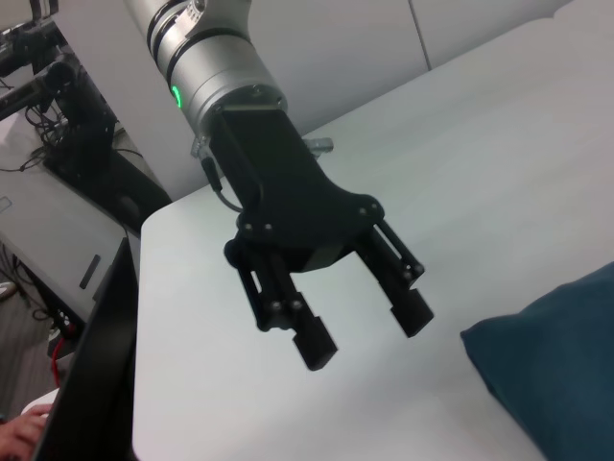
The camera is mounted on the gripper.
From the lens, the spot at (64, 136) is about 1.38 metres away.
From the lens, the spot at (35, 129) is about 1.38 metres away.
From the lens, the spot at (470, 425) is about 0.34 metres away.
